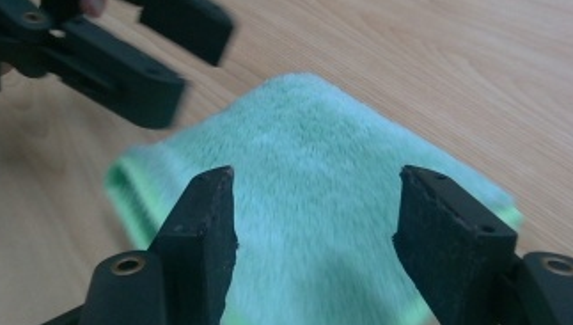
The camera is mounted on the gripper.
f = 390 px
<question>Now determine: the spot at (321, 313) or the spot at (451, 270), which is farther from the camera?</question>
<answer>the spot at (321, 313)</answer>
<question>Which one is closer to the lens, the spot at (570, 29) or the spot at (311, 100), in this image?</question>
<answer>the spot at (311, 100)</answer>
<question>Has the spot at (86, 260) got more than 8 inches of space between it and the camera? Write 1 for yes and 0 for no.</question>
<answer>0</answer>
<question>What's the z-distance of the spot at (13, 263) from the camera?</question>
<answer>6.8 inches</answer>
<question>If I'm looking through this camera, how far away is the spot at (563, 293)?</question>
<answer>2.2 inches</answer>
